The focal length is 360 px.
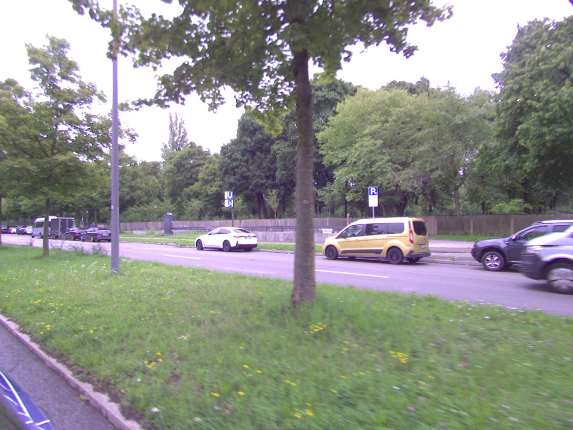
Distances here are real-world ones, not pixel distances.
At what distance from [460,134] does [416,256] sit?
14.3m

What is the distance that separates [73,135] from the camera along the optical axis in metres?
13.6

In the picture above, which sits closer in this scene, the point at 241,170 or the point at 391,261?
the point at 391,261

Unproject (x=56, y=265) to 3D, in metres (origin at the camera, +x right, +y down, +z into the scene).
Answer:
(-6.72, 1.44, 10.66)

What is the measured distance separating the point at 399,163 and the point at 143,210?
4743 cm

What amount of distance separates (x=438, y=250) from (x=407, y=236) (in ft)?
18.1

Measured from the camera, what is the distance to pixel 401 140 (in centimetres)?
3146

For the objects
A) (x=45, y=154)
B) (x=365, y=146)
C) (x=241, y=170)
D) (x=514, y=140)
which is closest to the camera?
(x=45, y=154)

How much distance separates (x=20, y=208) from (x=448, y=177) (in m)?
85.9

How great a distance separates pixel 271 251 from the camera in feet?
70.5

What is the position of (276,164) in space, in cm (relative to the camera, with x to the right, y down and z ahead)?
(-134, -677, 4973)

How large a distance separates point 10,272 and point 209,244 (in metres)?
13.3

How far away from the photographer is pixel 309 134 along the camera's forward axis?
4590mm

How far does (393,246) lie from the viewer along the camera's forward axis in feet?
45.9

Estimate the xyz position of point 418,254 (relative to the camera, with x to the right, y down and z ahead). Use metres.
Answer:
(5.00, 1.44, 13.34)

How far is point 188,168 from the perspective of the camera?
66.7m

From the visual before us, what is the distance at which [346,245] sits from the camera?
15305mm

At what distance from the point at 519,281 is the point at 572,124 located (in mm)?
8233

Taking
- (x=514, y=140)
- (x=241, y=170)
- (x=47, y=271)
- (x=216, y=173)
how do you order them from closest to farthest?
1. (x=47, y=271)
2. (x=514, y=140)
3. (x=241, y=170)
4. (x=216, y=173)

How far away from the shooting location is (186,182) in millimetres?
67799

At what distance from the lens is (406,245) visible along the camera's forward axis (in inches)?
529

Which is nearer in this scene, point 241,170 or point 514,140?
point 514,140

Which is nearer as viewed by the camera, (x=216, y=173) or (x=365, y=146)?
(x=365, y=146)
